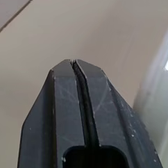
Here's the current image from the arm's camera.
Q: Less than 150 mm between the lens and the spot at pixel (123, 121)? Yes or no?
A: yes
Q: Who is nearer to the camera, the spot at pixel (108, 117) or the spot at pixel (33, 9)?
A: the spot at pixel (108, 117)
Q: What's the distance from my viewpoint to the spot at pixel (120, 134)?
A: around 66 mm
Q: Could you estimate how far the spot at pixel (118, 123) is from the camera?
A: around 69 mm
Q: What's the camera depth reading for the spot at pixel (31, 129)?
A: around 65 mm
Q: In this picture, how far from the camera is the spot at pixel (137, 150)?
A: around 65 mm
